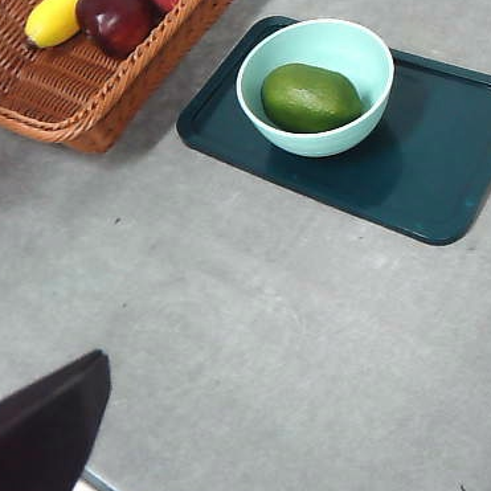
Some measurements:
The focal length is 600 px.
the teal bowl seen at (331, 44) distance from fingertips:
402 mm
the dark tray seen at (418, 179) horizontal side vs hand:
right
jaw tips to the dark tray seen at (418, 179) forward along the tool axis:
333 mm
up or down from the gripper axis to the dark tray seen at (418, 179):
down
